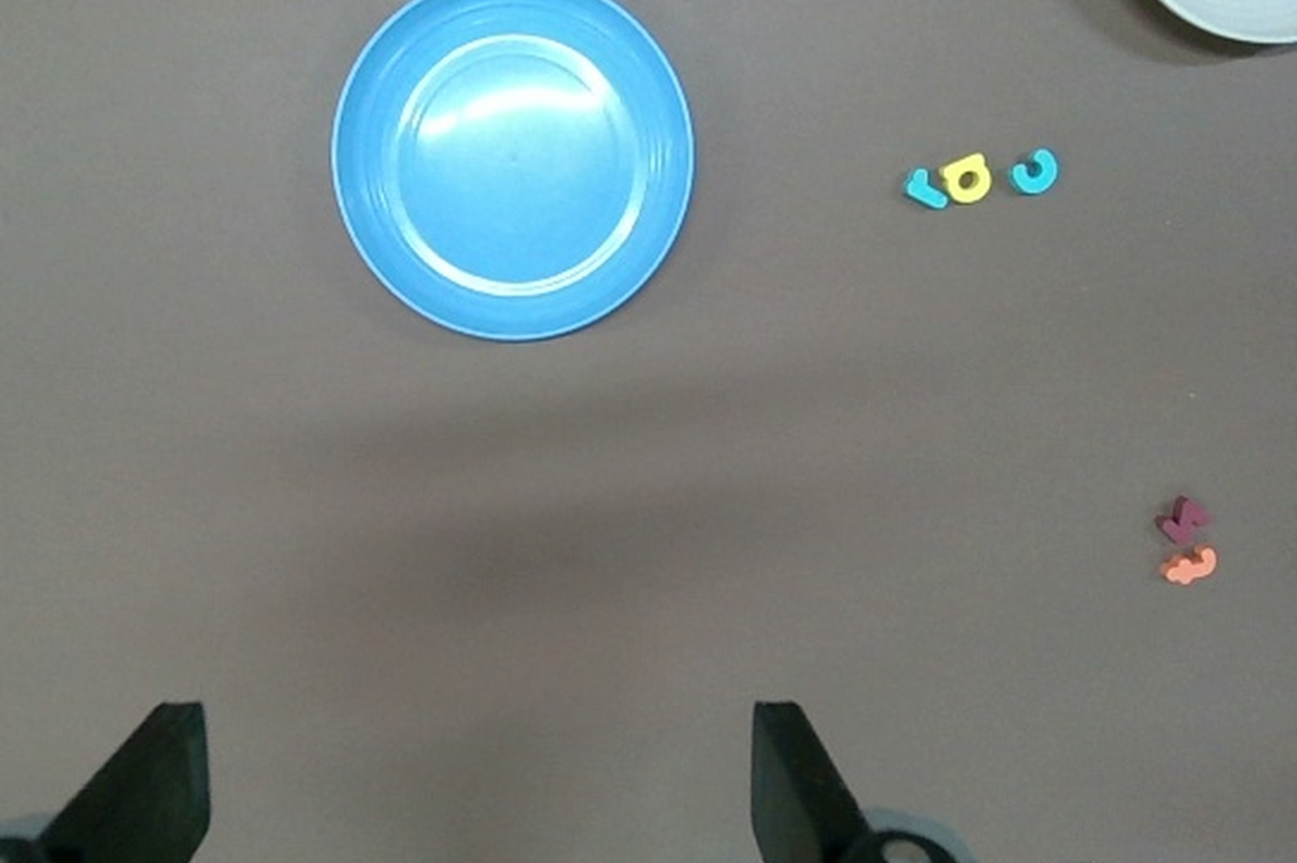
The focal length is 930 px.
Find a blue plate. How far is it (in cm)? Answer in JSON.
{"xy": [511, 129], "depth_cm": 52.0}
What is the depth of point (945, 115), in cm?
52.4
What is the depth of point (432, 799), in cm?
60.2
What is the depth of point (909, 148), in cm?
52.7
